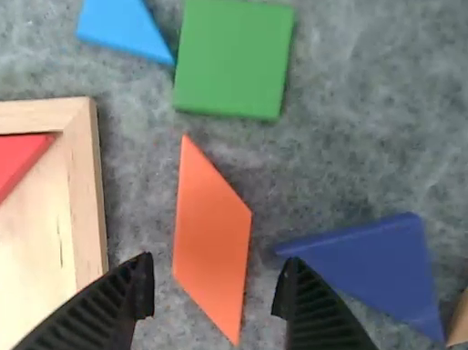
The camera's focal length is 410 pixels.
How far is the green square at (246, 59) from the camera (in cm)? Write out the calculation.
Physical size ≈ 3.5 cm
Opposite edges: (178, 51), (288, 64)
Size in the image = sqrt((288 - 178)^2 + (64 - 51)^2) = 111 px
Depth = focal length * physical size / size in the image = 410 * 3.5 / 111 = 12.9 cm
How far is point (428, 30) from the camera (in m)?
0.14
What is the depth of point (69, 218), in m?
0.14
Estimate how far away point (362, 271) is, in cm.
13.9
